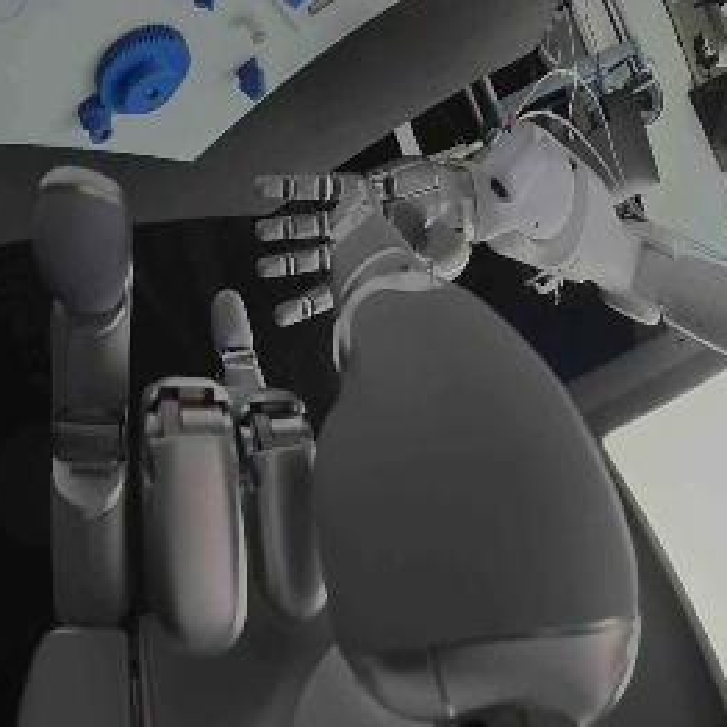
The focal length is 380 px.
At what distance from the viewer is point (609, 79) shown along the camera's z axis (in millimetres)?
1164

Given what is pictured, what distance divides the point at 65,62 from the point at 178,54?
0.07 metres

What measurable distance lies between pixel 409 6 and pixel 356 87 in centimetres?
13.6

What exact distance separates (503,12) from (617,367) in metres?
2.82

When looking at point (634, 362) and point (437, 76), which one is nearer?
point (437, 76)

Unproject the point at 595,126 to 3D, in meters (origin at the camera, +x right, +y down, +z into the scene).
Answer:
(0.953, -0.751, 1.238)

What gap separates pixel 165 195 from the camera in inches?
15.56

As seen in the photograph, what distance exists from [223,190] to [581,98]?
57.43 inches

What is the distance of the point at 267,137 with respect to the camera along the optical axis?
42.3cm

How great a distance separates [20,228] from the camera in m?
0.24

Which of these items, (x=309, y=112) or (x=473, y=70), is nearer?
(x=309, y=112)

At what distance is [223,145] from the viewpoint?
1.224 ft

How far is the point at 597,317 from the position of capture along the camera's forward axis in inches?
102.33

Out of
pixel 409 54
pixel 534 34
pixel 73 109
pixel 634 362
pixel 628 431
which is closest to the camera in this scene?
pixel 73 109

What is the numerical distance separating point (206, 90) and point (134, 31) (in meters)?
0.10

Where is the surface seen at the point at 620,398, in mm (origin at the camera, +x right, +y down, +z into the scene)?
(1812, 205, 2302)

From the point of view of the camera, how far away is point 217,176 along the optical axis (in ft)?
1.45

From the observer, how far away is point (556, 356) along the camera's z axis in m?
2.66

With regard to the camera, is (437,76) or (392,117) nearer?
(437,76)

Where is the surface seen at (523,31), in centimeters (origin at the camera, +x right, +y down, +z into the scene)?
(25.2, -39.9, 45.6)

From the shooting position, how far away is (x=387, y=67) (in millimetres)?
404

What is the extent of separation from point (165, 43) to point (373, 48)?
0.805ft

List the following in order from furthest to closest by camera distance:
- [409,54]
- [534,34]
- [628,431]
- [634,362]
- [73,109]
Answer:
[634,362] > [628,431] > [534,34] > [409,54] > [73,109]
